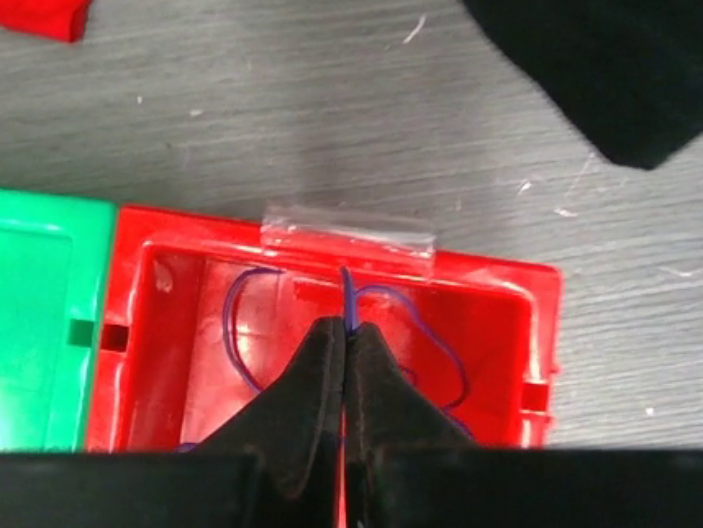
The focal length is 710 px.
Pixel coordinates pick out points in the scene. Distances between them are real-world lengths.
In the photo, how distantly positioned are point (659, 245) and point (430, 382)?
102 millimetres

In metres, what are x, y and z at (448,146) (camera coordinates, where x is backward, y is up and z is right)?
(-0.267, 0.044, 0.037)

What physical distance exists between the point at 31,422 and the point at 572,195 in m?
0.218

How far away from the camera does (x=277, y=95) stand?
0.266m

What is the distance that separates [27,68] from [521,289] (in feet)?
0.657

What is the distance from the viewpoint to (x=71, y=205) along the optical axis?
0.610ft

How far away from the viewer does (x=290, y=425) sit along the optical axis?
0.294 ft

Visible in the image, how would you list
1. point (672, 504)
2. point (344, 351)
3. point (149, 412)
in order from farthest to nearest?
1. point (149, 412)
2. point (344, 351)
3. point (672, 504)

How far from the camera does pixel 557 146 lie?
26.8 cm

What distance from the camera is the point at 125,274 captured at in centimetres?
18.5

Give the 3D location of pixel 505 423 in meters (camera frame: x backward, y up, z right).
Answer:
(-0.194, -0.044, 0.042)

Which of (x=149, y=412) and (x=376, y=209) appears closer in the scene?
(x=149, y=412)

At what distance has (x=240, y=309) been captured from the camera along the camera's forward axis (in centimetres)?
26.0

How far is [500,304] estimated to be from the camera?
205mm

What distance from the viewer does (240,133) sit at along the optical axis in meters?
0.266

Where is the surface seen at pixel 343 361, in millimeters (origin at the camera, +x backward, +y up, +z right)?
(-118, -16, -1)

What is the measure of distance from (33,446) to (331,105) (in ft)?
0.548

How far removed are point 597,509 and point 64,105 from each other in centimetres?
27.0

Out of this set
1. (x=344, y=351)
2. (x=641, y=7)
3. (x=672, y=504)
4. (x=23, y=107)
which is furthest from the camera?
(x=23, y=107)

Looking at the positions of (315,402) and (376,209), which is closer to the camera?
(315,402)

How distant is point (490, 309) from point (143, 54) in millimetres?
160

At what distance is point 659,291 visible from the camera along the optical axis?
0.268 m

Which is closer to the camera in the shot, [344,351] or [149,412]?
[344,351]
